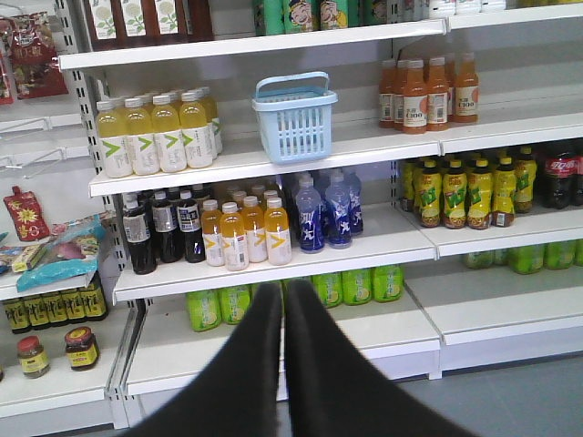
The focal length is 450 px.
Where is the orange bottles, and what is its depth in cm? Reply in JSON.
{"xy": [432, 91], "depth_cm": 113.5}
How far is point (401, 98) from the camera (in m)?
1.20
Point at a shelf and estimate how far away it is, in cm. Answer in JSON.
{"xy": [364, 145], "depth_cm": 119.2}
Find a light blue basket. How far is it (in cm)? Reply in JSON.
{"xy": [296, 121], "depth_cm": 106.4}
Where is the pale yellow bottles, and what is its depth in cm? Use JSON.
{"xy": [156, 132], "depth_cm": 109.0}
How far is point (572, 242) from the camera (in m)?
1.42
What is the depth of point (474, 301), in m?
1.38
